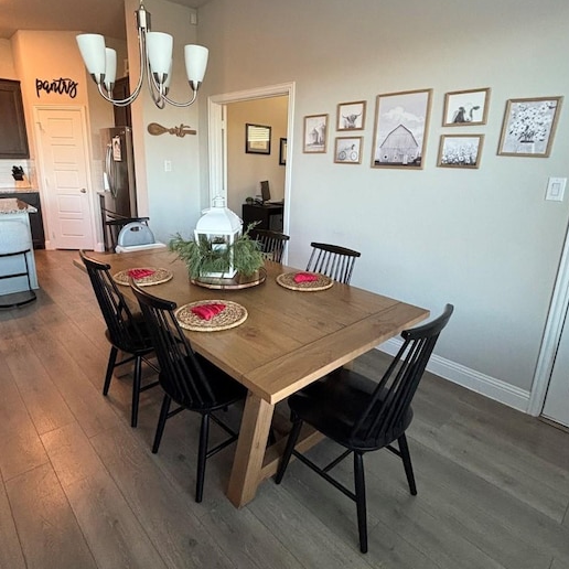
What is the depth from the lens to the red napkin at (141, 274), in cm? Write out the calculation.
Edges: (128, 276), (153, 270)
Actual size across the line of sight: about 15.6 cm
Apparent size = sqrt((153 - 128)^2 + (276 - 270)^2) = 26 px
Focal length: about 370 px
Depth = focal length * actual size / apparent size = 370 * 15.6 / 26 = 222.0 cm
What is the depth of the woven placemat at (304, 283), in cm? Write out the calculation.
Edges: (276, 280), (334, 283)
Actual size across the line of sight: about 34.1 cm
Apparent size = sqrt((334 - 276)^2 + (283 - 280)^2) = 58 px
Depth = focal length * actual size / apparent size = 370 * 34.1 / 58 = 217.5 cm
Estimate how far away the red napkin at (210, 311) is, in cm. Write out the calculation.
Edges: (191, 312), (225, 307)
Actual size across the line of sight: about 16.2 cm
Apparent size = sqrt((225 - 191)^2 + (312 - 307)^2) = 34 px
Depth = focal length * actual size / apparent size = 370 * 16.2 / 34 = 176.3 cm
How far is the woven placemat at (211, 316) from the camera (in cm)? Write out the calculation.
Edges: (175, 318), (248, 315)
Actual size across the line of sight: about 32.4 cm
Apparent size = sqrt((248 - 175)^2 + (318 - 315)^2) = 73 px
Depth = focal length * actual size / apparent size = 370 * 32.4 / 73 = 164.2 cm
